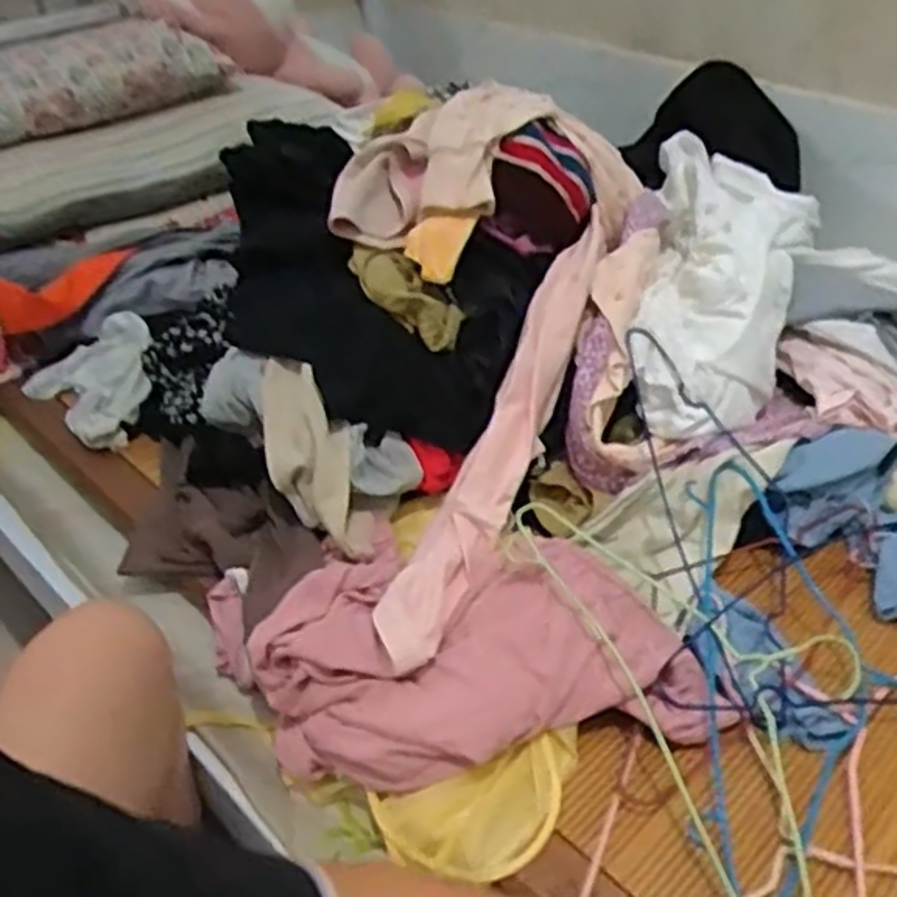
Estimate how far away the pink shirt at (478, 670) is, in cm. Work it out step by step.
Opposite edges: (237, 687), (659, 620)
Physical size ≈ 35.1 cm
Size in the image = √((659 - 237)² + (687 - 620)²) = 427 px
Focal length ≈ 880 px
Depth = focal length · physical size / size in the image = 880 · 35.1 / 427 = 72.3 cm
